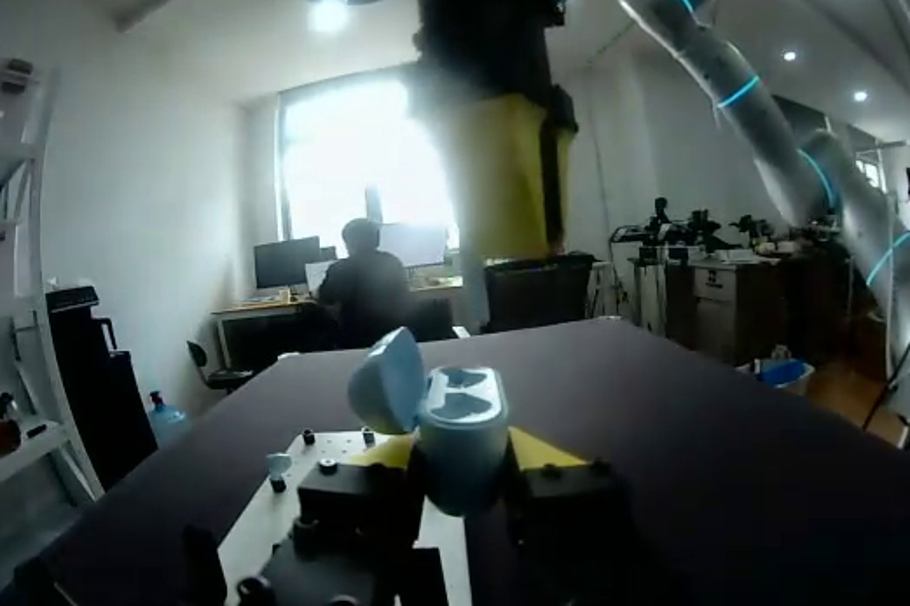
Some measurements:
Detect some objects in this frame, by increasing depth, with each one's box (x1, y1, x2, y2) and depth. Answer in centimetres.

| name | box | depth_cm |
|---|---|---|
| blue water bottle | [148, 391, 189, 447] | 117.9 |
| black office chair | [482, 253, 596, 332] | 126.4 |
| grey cabinet | [692, 262, 786, 365] | 131.2 |
| black office chair | [187, 341, 255, 393] | 159.8 |
| computer monitor | [253, 236, 320, 290] | 246.2 |
| computer monitor | [379, 224, 447, 267] | 247.7 |

